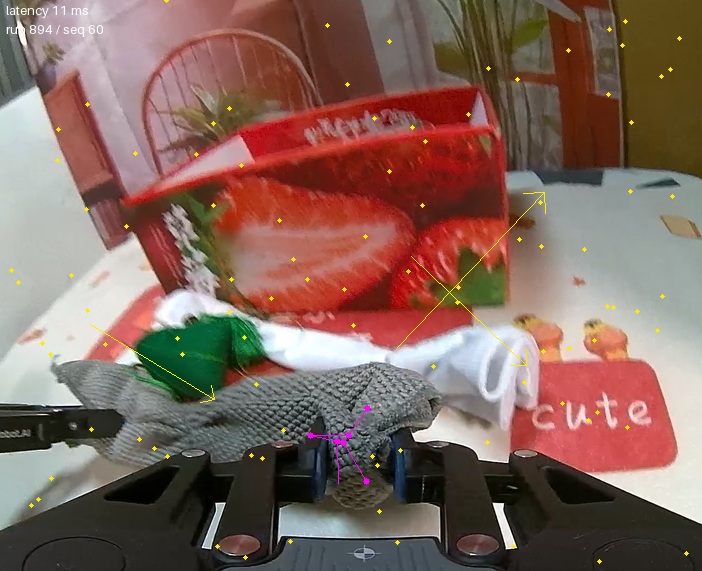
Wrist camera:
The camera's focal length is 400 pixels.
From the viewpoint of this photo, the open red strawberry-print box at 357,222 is 27.4 cm away.
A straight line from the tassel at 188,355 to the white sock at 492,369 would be 19.3 cm long.
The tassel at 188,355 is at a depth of 25.7 cm.
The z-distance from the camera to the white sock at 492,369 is 18.0 cm.
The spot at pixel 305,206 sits 27.7 cm from the camera.
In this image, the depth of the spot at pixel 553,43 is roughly 49.6 cm.
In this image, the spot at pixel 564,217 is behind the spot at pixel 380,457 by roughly 25.9 cm.
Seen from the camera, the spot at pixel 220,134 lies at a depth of 75.3 cm.
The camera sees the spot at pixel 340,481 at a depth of 11.7 cm.
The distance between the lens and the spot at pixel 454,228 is 25.7 cm.
